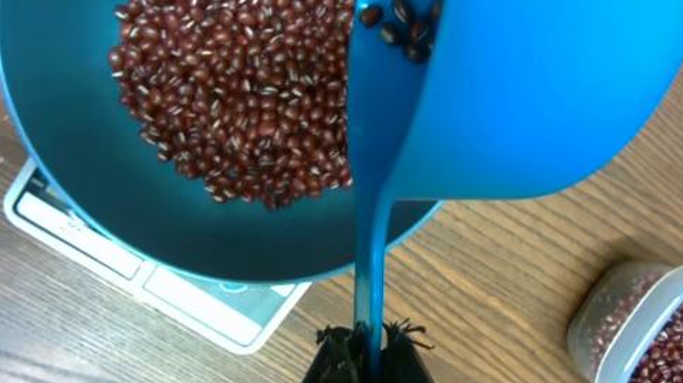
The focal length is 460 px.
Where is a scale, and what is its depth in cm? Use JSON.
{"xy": [229, 312], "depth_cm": 25.5}
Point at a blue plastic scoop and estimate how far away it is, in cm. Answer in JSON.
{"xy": [496, 122], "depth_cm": 7.8}
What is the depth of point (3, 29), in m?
0.144
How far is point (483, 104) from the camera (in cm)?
7.6
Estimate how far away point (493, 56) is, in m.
0.072
